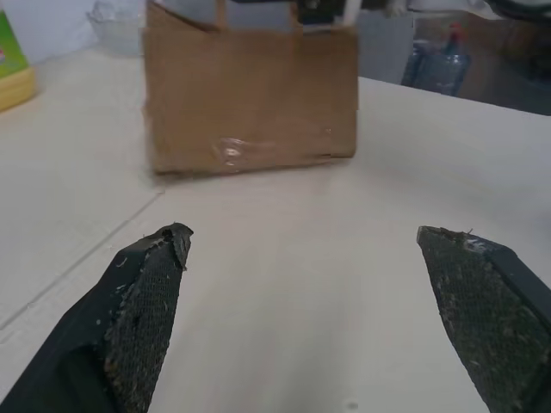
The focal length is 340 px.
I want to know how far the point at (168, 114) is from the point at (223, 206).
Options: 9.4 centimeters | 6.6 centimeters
9.4 centimeters
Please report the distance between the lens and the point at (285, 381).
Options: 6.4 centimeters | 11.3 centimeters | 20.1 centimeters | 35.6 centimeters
20.1 centimeters
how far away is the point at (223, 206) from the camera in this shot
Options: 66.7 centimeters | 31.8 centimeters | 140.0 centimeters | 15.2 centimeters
31.8 centimeters
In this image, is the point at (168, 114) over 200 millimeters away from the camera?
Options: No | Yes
Yes
